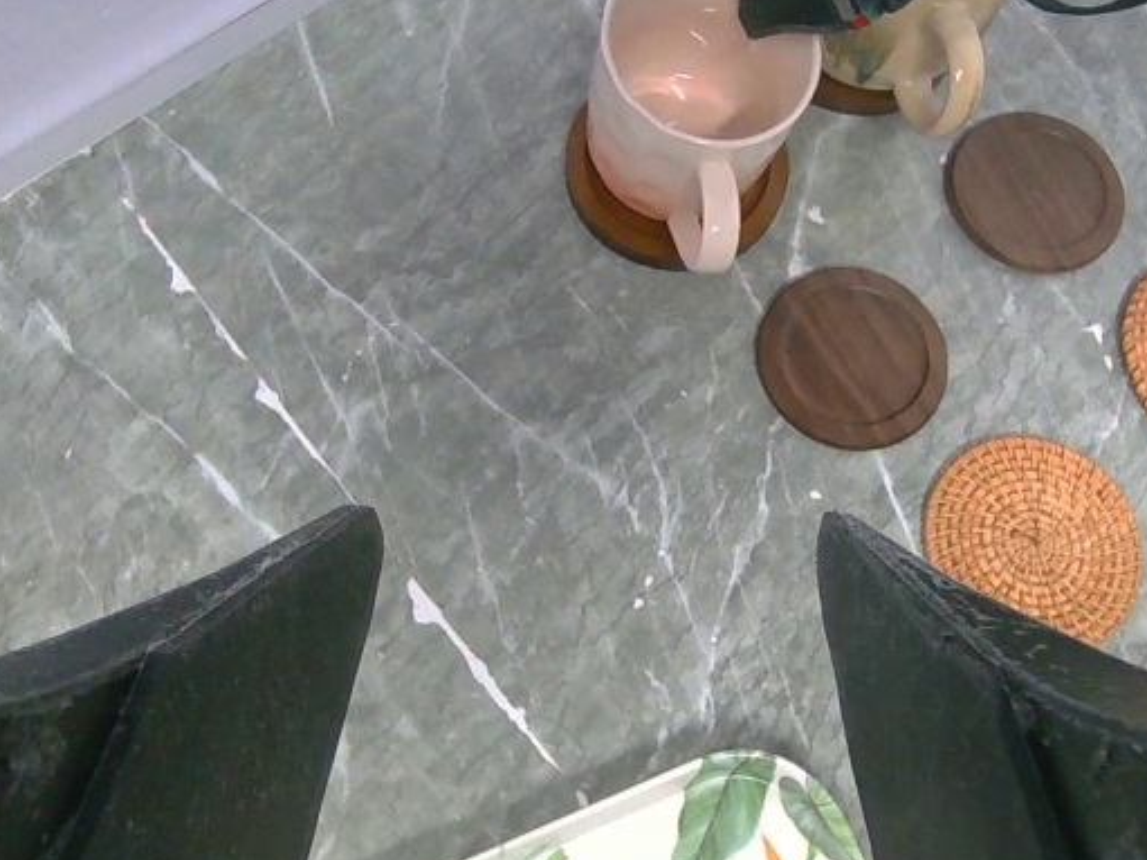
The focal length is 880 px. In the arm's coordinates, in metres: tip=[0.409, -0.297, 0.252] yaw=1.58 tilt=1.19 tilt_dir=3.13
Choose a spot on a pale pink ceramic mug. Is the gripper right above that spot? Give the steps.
Pale pink ceramic mug: at (694, 102)
Spot straight below the gripper: (613, 646)
Offset right in the picture ≈ 0.034 m
Offset up in the picture ≈ 0.254 m
Picture right, in the arm's axes = (cos(yaw), sin(yaw)) = (cos(1.58), sin(1.58)) = (-0.009, 1.000)
Picture up, in the arm's axes = (-sin(yaw), cos(yaw)) = (-1.000, -0.009)
Move = offset right × picture right + offset up × picture up = 0.034 × (-0.009, 1.000) + 0.254 × (-1.000, -0.009) = (-0.254, 0.032) m
Goal = tip + move = (0.409, -0.297) + (-0.254, 0.032) = (0.155, -0.265) m
Distance to move = √((-0.254)² + 0.032²) = 0.256 m
Lined up (within 0.02 m)? 0.256 ≥ 0.02, so no
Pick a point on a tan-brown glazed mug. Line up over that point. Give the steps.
Tan-brown glazed mug: at (925, 41)
Spot straight below the gripper: (613, 646)
Offset right in the picture ≈ 0.130 m
Offset up in the picture ≈ 0.250 m
Picture right, in the arm's axes = (cos(yaw), sin(yaw)) = (cos(1.58), sin(1.58)) = (-0.009, 1.000)
Picture up, in the arm's axes = (-sin(yaw), cos(yaw)) = (-1.000, -0.009)
Move = offset right × picture right + offset up × picture up = 0.130 × (-0.009, 1.000) + 0.250 × (-1.000, -0.009) = (-0.251, 0.128) m
Goal = tip + move = (0.409, -0.297) + (-0.251, 0.128) = (0.158, -0.169) m
Distance to move = √((-0.251)² + 0.128²) = 0.282 m
Lined up already (within 0.02 m)? 0.282 ≥ 0.02, so no
